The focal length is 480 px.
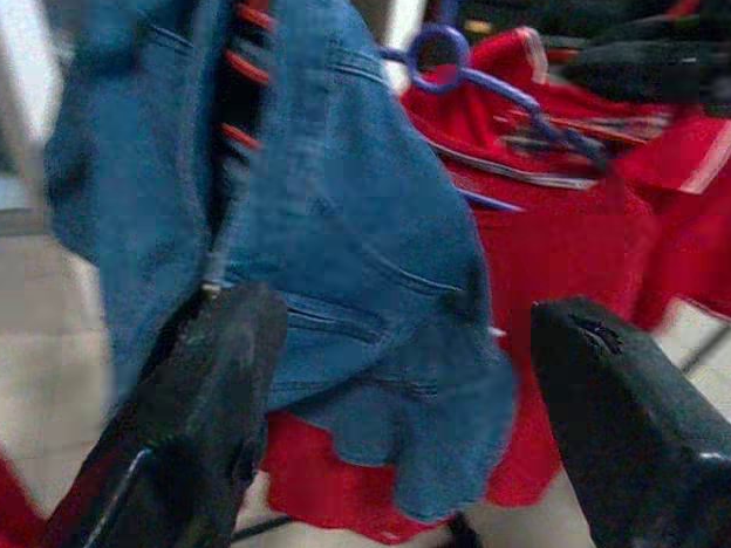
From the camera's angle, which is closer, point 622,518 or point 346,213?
point 622,518

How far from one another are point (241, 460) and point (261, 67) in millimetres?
237

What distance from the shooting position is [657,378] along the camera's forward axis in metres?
0.068

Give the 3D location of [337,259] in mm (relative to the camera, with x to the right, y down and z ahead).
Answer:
(-16, -8, 276)

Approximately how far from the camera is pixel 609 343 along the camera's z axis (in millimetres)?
76

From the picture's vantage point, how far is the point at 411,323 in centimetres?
29.3

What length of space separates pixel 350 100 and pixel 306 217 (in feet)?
0.220

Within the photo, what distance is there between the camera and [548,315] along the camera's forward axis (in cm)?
9.3

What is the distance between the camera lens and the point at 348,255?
10.83 inches

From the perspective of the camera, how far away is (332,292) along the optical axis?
0.284 meters

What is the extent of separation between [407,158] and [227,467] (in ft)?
0.683

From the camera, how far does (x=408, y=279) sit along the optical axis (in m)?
0.276

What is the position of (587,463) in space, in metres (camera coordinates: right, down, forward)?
(0.037, 0.031, 0.078)

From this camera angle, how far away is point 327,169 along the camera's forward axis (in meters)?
0.257

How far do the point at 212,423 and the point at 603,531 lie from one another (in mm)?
61

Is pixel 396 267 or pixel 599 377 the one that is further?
pixel 396 267

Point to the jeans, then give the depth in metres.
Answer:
(328, 201), 0.263 metres

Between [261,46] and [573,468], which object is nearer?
[573,468]
